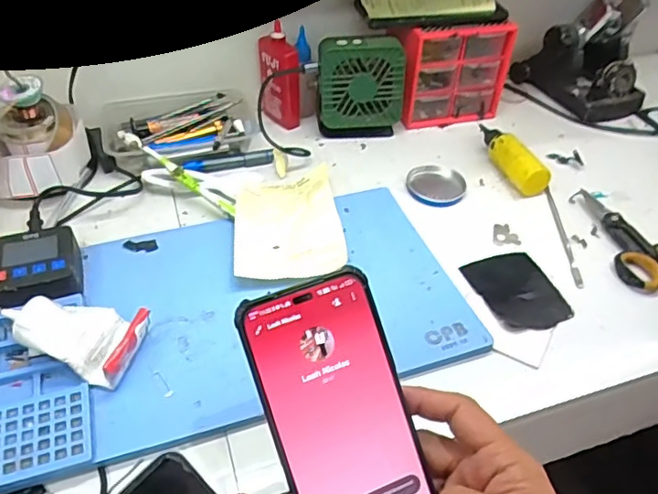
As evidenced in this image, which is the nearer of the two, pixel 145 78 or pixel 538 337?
pixel 538 337

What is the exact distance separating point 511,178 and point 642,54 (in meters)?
0.539

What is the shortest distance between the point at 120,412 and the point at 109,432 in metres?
0.017

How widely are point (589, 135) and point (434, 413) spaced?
53.5cm

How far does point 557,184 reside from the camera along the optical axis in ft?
2.084

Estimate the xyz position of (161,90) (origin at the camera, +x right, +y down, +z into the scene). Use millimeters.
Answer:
(-209, -195, 702)

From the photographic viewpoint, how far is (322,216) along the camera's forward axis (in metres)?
0.546

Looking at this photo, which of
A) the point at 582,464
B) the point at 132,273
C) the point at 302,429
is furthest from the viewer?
the point at 582,464

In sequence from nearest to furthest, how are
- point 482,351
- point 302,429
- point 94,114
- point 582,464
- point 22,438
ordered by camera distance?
point 302,429
point 22,438
point 482,351
point 94,114
point 582,464

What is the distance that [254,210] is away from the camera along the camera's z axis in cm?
55.6

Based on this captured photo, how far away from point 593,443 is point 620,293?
149mm

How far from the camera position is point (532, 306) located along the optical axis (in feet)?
1.636

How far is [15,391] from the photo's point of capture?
1.343 feet

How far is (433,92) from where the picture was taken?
0.713 meters

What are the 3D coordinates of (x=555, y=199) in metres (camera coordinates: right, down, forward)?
(0.250, -0.052, 0.622)

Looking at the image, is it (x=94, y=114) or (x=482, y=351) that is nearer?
(x=482, y=351)

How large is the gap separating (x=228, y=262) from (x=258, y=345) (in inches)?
8.49

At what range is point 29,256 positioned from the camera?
0.476m

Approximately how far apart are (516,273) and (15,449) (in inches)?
17.09

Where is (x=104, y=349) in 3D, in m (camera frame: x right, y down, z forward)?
(-0.172, 0.079, 0.431)

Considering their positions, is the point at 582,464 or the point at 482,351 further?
the point at 582,464

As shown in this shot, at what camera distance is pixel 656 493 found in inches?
37.47

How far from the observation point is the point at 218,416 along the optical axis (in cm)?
41.0
